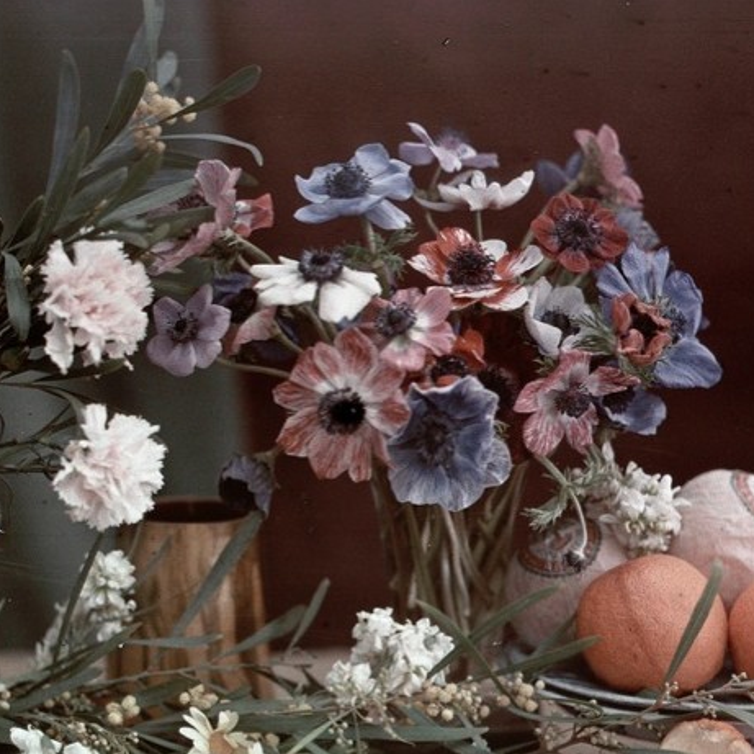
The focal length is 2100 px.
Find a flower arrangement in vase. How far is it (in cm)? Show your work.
Position in the image: (455, 349)
Edges: (205, 280), (710, 383)
Size in pixels = √((710 - 205)² + (383 - 280)²) = 515 px
Real size ≈ 23.2 cm
Depth = focal length × real size / size in pixels = 2100 × 23.2 / 515 = 94.6 cm
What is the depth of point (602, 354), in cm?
93.5
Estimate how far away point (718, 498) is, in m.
1.01
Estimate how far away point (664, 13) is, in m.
1.15
